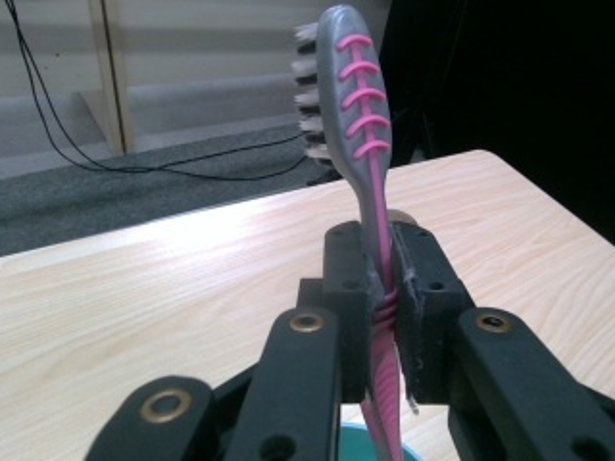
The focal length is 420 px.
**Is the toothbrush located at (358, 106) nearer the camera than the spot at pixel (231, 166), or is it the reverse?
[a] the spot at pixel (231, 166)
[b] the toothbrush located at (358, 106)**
[b] the toothbrush located at (358, 106)

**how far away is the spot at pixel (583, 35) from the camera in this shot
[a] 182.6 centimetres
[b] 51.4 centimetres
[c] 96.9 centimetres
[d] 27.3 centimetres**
[c] 96.9 centimetres

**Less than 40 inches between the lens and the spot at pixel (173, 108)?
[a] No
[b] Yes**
[a] No

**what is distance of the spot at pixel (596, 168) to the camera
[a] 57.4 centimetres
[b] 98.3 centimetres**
[b] 98.3 centimetres

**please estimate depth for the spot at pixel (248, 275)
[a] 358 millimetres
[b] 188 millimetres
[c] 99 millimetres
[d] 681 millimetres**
[a] 358 millimetres

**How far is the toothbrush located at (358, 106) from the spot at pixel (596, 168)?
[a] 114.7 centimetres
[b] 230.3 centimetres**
[a] 114.7 centimetres

